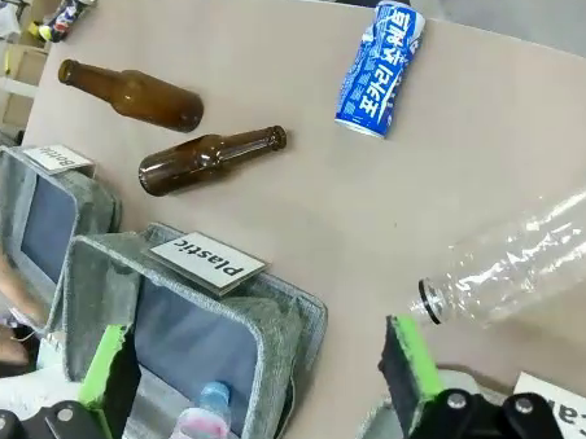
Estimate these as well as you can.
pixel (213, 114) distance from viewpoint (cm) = 55.9
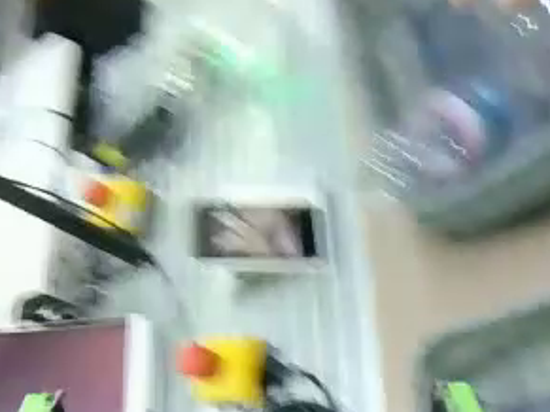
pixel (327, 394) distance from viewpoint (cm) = 69.6
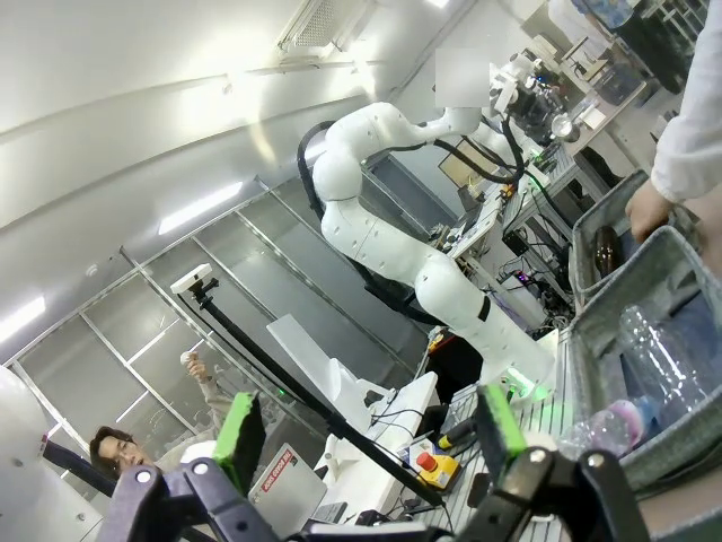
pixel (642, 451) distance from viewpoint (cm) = 27.3
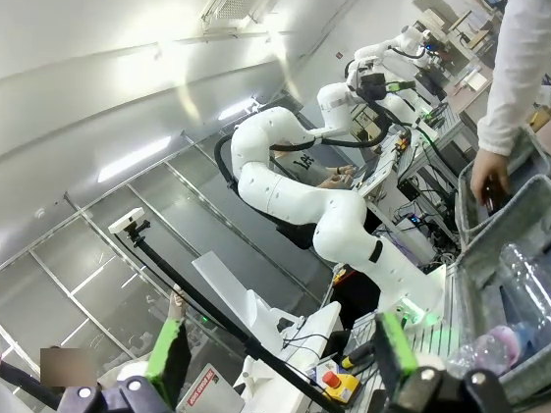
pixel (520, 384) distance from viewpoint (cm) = 27.0
